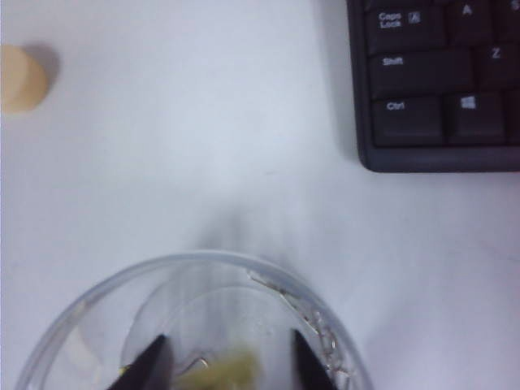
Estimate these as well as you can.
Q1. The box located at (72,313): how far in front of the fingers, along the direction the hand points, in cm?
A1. approximately 5.4 centimeters

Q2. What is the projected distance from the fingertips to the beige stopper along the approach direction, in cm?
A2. approximately 12.5 centimeters

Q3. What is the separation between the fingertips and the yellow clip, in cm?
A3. approximately 6.7 centimeters

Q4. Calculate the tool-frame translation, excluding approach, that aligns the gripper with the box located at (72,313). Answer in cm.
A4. left: 7.8 centimeters, then down: 4.7 centimeters

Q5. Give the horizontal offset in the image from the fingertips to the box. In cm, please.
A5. left: 7.8 centimeters

